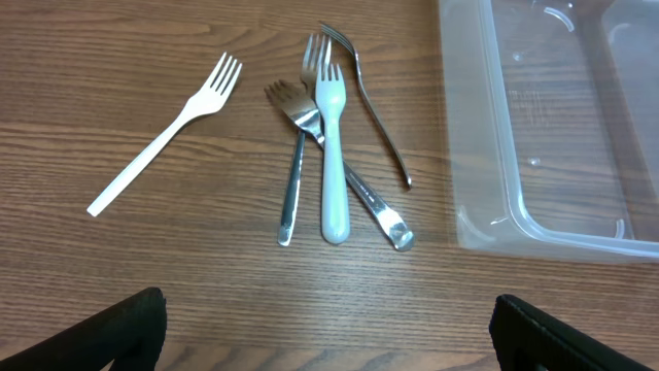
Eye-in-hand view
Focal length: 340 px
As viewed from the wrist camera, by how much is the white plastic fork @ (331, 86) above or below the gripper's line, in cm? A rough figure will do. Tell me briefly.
Target offset 2 centimeters up.
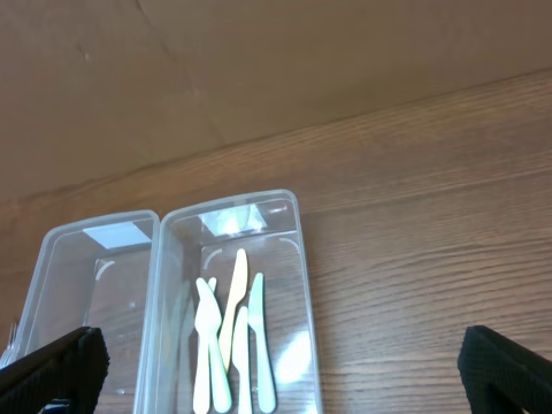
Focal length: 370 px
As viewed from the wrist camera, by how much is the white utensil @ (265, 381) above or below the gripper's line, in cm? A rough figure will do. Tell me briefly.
Target offset 31 centimeters down.
